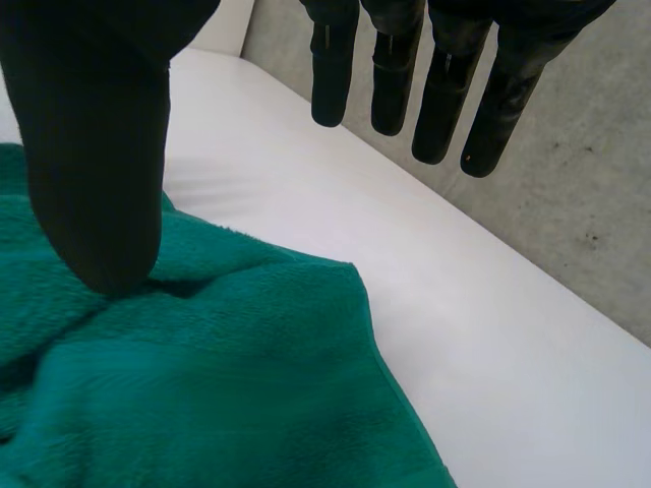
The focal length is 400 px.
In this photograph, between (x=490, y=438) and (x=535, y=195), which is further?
(x=535, y=195)

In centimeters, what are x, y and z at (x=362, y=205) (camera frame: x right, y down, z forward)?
(5.3, -4.6, 52.7)

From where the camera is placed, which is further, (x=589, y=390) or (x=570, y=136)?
(x=570, y=136)

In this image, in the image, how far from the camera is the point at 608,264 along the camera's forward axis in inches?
20.81

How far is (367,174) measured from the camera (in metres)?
0.619

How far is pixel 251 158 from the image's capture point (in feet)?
1.698

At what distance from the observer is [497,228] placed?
0.615 m

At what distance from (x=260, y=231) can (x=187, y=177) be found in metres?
0.108

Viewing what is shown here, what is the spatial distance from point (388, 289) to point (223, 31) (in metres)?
0.707

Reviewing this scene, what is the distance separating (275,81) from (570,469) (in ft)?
2.600

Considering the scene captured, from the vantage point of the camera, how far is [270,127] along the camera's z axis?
0.624 meters

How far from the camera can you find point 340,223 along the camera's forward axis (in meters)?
0.469

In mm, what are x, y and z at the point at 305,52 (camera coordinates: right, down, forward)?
(-32, -376, 797)

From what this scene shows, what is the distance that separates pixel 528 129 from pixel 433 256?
246mm

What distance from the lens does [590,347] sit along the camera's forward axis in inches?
17.97

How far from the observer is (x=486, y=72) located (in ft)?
1.913

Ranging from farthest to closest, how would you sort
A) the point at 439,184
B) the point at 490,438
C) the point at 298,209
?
the point at 439,184, the point at 298,209, the point at 490,438

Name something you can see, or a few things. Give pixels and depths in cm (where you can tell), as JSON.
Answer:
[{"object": "white table", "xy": [488, 337], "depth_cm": 39.6}, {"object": "towel", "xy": [204, 377]}]
